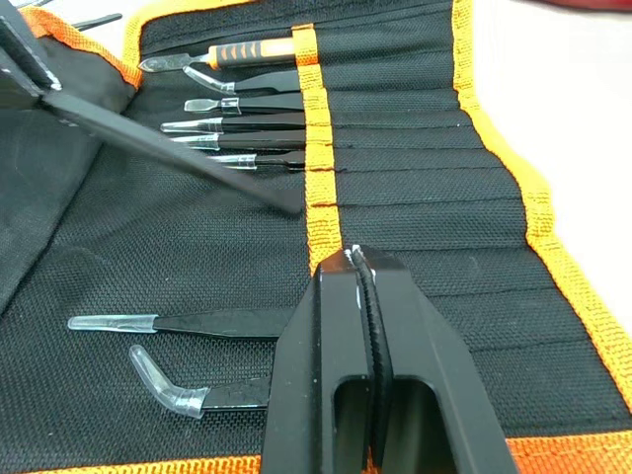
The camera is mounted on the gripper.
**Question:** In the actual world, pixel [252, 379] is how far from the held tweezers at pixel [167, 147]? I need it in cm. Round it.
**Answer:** around 7 cm

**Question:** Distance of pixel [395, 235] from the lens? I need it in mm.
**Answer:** around 117 mm

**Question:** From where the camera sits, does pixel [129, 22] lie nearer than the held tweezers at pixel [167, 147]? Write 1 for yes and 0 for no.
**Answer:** 0

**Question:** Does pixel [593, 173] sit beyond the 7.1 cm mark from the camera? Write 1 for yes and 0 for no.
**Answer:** 1

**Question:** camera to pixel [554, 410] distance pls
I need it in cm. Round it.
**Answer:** around 8 cm

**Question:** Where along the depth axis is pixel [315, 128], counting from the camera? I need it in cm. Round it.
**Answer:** around 15 cm

